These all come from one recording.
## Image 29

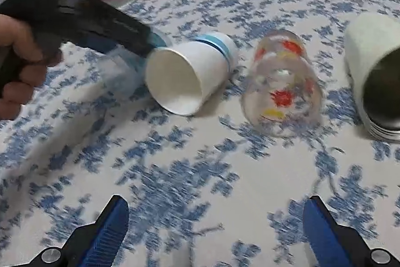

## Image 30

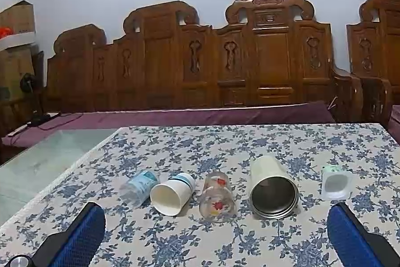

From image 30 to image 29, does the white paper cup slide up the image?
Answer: yes
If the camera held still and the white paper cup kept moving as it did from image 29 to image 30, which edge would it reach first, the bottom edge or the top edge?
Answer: the bottom edge
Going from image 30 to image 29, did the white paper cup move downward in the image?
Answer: no
